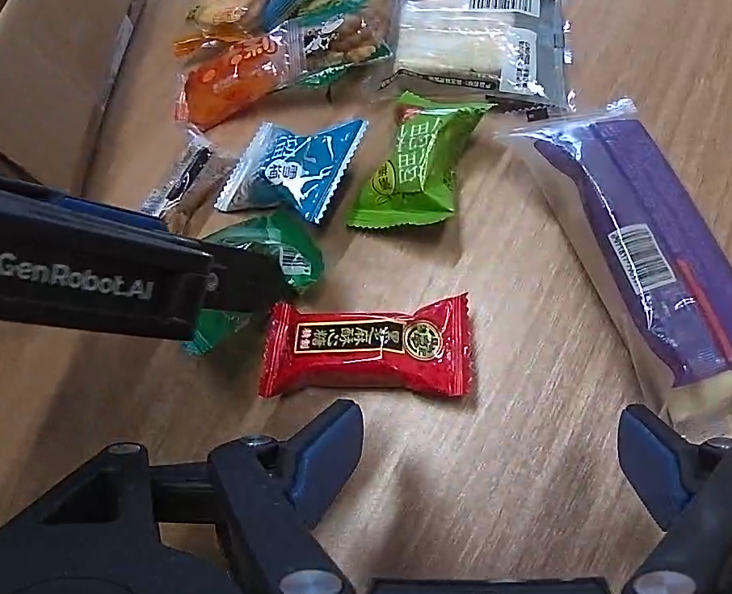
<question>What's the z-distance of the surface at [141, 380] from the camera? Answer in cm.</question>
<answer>approx. 23.4 cm</answer>
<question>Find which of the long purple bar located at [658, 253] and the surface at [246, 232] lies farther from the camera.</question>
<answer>the surface at [246, 232]</answer>
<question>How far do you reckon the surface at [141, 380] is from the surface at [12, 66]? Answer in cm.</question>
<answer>approx. 15.0 cm</answer>
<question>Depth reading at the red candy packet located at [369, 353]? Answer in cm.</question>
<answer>approx. 19.7 cm</answer>
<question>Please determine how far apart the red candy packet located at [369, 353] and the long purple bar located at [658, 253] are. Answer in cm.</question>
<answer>approx. 9.8 cm</answer>
